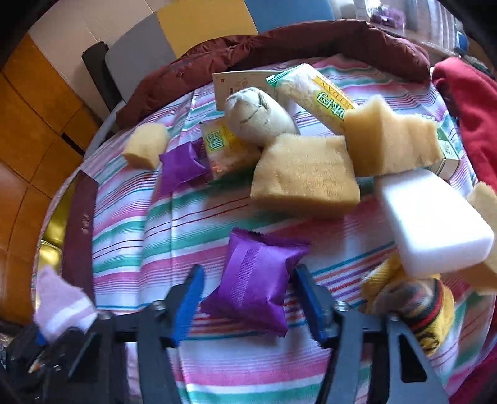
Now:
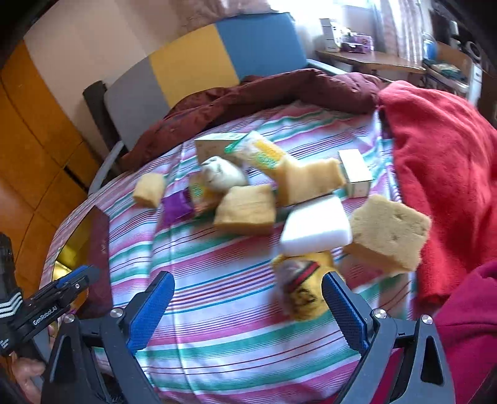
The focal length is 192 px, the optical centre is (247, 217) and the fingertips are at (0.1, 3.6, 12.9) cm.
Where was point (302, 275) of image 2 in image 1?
[433, 310]
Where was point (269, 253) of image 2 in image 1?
[340, 250]
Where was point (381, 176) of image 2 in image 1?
[461, 158]
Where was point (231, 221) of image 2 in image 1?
[285, 192]
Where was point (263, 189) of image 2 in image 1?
[336, 144]
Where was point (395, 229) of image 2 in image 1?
out of view
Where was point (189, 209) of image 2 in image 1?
[202, 169]
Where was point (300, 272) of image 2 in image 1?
[430, 305]
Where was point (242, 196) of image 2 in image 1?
[301, 151]
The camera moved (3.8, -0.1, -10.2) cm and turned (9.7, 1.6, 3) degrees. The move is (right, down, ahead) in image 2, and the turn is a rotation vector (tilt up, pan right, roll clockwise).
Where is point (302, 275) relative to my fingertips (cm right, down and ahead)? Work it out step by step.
In image 1: (433, 310)
Lens distortion: too large to triangulate
Depth: about 14.4 cm
Right of the camera: about 4.4 cm
Down from the camera: about 4.6 cm
From the fingertips = (right, down, depth) - fingertips = (4.4, 4.6, 14.4) - (0.1, 3.6, 12.9) = (4.3, 1.0, 1.5) cm
Between the fingers? maybe
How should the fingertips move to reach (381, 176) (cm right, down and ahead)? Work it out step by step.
In image 1: (461, 158)
Lens distortion: too large to triangulate
Depth: about 21.7 cm
Right of the camera: about 19.0 cm
Down from the camera: about -5.9 cm
From the fingertips = (right, down, depth) - fingertips = (19.0, -5.9, 21.7) - (0.1, 3.6, 12.9) = (18.9, -9.5, 8.8) cm
Between the fingers? no
